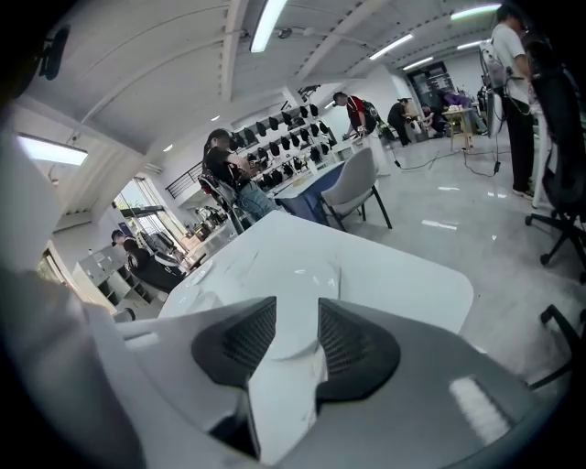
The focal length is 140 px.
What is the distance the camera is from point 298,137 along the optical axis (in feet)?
7.407

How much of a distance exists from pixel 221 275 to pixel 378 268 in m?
0.411

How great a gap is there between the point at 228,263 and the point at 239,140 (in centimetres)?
226.3

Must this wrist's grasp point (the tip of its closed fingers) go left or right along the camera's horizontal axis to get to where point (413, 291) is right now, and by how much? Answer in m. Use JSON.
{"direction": "right", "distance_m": 0.119}

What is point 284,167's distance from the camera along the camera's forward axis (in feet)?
7.465

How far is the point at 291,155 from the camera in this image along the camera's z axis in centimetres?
237.3

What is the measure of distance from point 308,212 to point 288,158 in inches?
65.53

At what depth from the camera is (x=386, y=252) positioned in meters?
0.159

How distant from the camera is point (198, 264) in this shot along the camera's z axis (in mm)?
1279

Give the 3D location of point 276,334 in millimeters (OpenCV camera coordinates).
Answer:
(-22, 122, 140)

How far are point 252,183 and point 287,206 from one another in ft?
1.675

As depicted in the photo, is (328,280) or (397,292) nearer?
(397,292)

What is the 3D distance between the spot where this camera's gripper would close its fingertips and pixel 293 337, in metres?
0.067

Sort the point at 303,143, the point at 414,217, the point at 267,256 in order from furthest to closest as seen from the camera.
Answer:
1. the point at 303,143
2. the point at 414,217
3. the point at 267,256

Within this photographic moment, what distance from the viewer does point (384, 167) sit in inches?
81.56

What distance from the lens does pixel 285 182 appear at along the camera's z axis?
2301 millimetres

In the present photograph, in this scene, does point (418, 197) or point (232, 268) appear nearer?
point (232, 268)

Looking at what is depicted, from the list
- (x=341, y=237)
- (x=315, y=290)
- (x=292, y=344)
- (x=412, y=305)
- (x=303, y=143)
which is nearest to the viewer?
(x=412, y=305)

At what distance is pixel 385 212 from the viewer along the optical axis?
109.2cm

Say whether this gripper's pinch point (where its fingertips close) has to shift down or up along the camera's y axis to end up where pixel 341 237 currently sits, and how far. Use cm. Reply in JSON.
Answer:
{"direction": "up", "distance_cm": 4.2}

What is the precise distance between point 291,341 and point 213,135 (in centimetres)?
151.4

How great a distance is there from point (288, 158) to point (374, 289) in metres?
2.621

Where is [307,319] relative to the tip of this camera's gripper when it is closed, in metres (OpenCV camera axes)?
(0.020, 0.047, 0.035)

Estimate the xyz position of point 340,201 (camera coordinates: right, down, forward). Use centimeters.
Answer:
(29.3, -19.5, 88.4)

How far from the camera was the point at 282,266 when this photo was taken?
0.258 m

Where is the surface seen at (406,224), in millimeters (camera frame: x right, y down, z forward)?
(1011, -59, 1077)

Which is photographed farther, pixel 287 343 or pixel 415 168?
pixel 415 168
